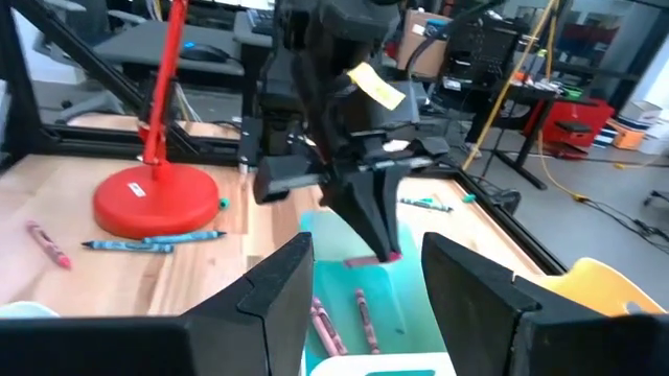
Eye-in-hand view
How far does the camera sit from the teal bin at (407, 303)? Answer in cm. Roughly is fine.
approximately 38 cm
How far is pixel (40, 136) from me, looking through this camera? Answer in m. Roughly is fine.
approximately 0.49 m
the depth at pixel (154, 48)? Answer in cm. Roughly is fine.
approximately 92 cm
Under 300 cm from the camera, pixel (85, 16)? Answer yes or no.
yes
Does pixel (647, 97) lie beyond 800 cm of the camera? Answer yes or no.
no
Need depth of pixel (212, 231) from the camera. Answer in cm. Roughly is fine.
approximately 42 cm
